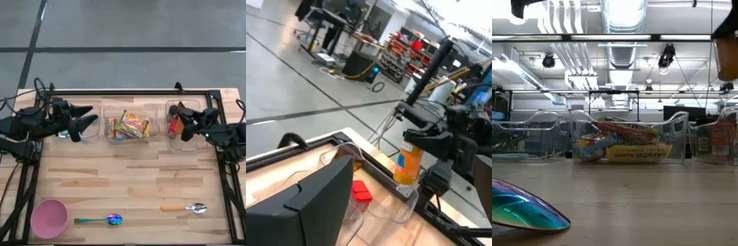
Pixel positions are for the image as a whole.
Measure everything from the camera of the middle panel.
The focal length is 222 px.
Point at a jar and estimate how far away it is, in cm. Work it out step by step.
Position in the image: (407, 166)
Edge pixels: (397, 162), (419, 167)
Apparent size = sqrt((419 - 397)^2 + (167 - 162)^2) = 23 px
Real size ≈ 4.9 cm
Depth = focal length * real size / apparent size = 222 * 4.9 / 23 = 47.3 cm
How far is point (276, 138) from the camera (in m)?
2.066
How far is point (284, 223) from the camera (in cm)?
5.1
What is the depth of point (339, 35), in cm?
465.1
